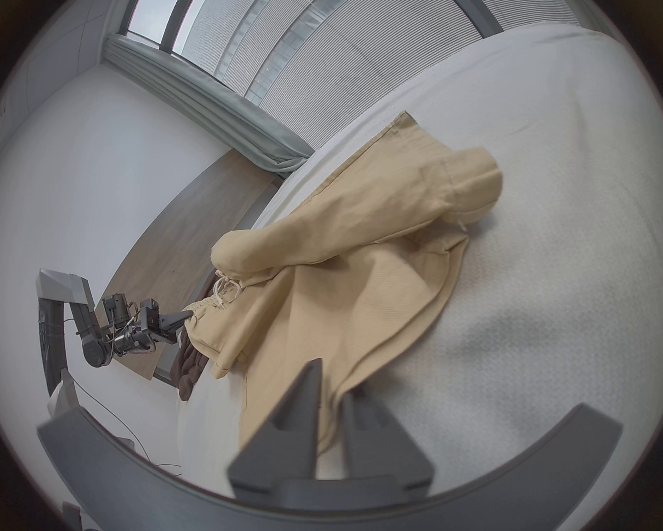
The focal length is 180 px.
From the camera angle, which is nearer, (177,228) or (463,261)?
(463,261)

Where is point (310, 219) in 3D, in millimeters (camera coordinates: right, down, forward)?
(-11, -24, 94)

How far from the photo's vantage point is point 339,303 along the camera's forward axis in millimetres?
111

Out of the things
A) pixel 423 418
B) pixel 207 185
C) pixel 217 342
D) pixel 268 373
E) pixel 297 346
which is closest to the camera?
pixel 423 418

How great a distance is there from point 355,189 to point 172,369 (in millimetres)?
601

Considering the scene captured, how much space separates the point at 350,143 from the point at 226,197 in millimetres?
917

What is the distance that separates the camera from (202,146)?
0.970 metres

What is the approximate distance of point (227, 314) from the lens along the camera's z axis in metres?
0.238

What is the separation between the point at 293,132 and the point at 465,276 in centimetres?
134.8

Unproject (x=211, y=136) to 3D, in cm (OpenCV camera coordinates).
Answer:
(-89.1, -95.8, 102.3)

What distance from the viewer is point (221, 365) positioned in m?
0.161

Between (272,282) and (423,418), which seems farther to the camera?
(272,282)

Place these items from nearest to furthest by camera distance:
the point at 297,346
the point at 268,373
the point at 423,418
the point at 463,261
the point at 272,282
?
the point at 423,418 < the point at 463,261 < the point at 297,346 < the point at 268,373 < the point at 272,282

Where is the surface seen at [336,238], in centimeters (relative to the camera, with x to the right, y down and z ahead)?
(0.3, -1.4, 9.2)

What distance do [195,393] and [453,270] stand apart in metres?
0.445

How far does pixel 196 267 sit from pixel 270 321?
2.907 ft

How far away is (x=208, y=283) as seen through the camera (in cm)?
45.9

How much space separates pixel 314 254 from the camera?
0.108 metres

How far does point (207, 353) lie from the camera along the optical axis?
22.8 cm

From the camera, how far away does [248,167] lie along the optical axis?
3.670 ft

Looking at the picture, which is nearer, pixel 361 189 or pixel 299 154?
pixel 361 189

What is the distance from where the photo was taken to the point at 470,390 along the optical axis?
43 millimetres

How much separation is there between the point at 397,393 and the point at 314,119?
135.1cm
